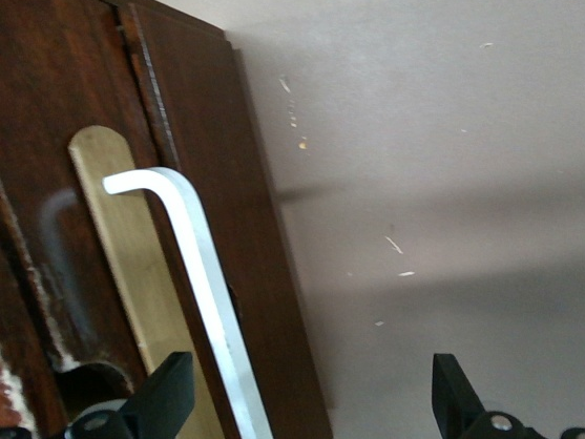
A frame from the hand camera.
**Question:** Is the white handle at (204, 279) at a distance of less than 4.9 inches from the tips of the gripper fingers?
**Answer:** Yep.

